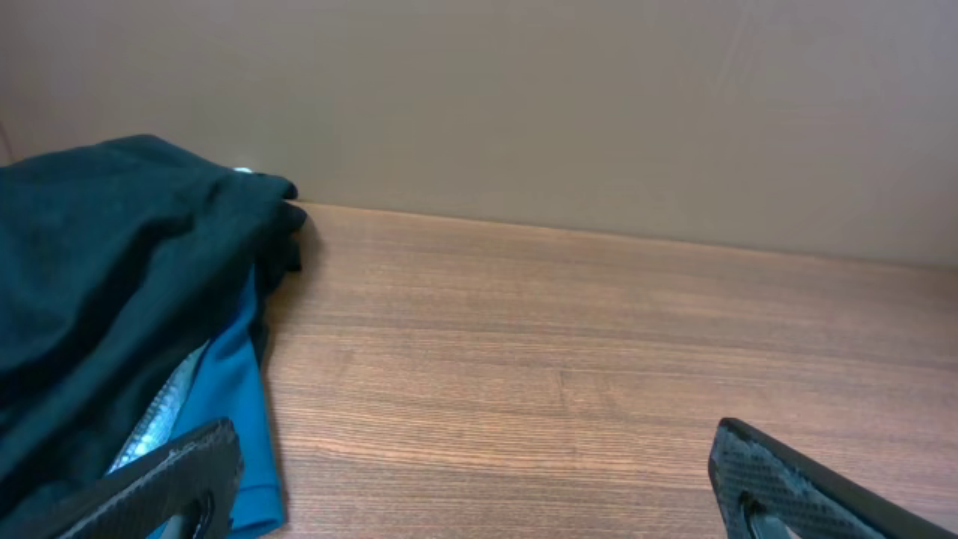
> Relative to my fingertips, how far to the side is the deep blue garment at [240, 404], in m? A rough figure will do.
Left: 0.15 metres
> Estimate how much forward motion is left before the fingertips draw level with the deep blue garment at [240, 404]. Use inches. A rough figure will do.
6 inches
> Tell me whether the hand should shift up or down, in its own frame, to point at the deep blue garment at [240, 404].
Down
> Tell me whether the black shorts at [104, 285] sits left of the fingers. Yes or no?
Yes
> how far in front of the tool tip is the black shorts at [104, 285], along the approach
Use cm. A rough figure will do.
18 centimetres
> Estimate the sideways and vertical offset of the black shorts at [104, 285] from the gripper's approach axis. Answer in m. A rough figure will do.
Left: 0.22 metres, down: 0.06 metres
